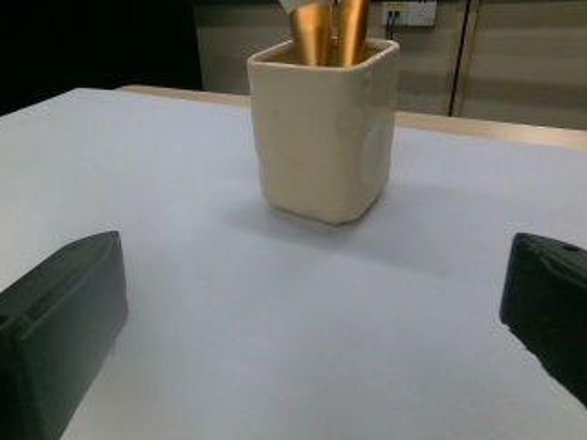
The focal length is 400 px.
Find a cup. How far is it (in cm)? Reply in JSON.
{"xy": [323, 123], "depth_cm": 23.3}
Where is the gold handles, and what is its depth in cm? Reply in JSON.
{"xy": [329, 28], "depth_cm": 27.2}
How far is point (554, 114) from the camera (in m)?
1.261
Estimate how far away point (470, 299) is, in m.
0.214
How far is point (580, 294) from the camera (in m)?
0.070
